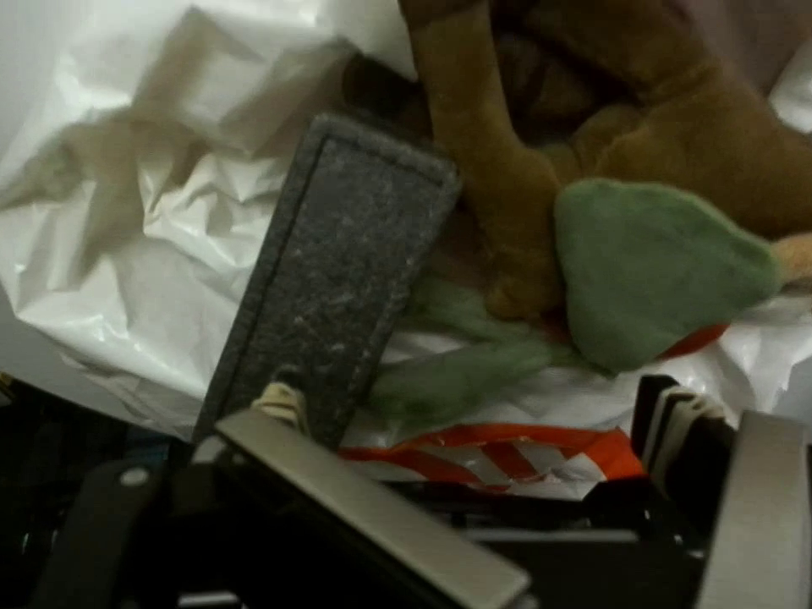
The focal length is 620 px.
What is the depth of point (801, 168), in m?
0.181
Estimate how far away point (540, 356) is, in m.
0.236
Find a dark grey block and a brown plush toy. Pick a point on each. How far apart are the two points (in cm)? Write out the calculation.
Dark grey block: at (371, 189), depth ~ 17.7 cm
Brown plush toy: at (754, 157), depth ~ 18.2 cm
Difference across the image ~ 11.3 cm
Depth difference = 18.2 - 17.7 = 0.5 cm
Total distance = sqrt(difference across the image**2 + depth difference**2) = sqrt(11.3**2 + 0.5**2) = 11.3 cm
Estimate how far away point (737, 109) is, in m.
0.181
